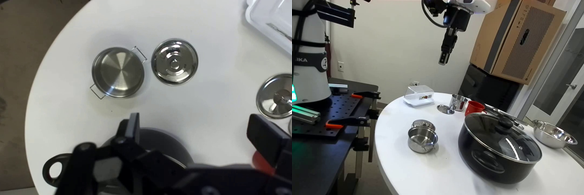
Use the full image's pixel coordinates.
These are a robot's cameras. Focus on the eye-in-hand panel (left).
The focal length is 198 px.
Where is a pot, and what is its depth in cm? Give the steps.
Position in the image: (118, 72)
Edge pixels: (92, 72), (144, 72)
Apparent span = 144 - 92 = 52 px
True span ≈ 10.8 cm
Distance = focal length · true span / apparent span = 198 · 10.8 / 52 = 41.1 cm
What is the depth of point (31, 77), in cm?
130.6
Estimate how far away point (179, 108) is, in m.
0.439
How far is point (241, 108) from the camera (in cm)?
43.2
